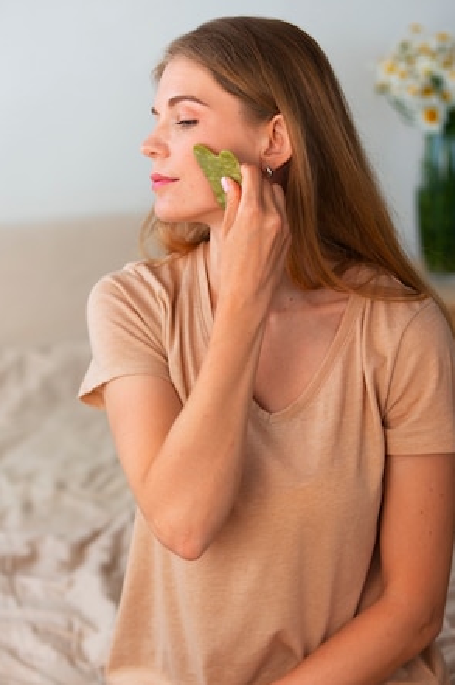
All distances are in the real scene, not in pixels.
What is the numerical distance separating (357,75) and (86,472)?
139 centimetres

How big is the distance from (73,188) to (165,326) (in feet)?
6.11

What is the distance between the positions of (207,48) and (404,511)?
1.91 ft

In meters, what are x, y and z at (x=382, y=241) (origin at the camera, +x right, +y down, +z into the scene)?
(0.19, -0.12, 1.51)

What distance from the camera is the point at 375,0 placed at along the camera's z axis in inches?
128

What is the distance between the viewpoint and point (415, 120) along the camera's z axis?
10.1 ft

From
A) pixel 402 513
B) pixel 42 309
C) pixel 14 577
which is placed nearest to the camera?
pixel 402 513

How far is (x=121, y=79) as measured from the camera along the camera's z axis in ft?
10.5

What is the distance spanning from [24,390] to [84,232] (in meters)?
0.51

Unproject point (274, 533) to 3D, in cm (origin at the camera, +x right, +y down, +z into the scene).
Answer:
(5, 21, 136)

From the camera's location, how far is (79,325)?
3.03 meters

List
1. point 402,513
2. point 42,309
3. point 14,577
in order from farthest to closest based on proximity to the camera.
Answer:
point 42,309
point 14,577
point 402,513

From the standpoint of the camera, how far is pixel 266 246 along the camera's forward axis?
1358 mm

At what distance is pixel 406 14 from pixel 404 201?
0.50 metres

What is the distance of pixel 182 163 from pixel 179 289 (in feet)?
0.53

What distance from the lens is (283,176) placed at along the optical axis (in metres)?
1.51

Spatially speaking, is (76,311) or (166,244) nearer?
(166,244)

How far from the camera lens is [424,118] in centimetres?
305

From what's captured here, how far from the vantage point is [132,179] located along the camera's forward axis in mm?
3265

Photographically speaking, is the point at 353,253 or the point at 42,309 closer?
the point at 353,253

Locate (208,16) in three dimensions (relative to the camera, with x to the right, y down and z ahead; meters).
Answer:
(-0.05, -0.84, 3.19)

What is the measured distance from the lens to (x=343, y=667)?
1349 millimetres

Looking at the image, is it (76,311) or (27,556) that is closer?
(27,556)
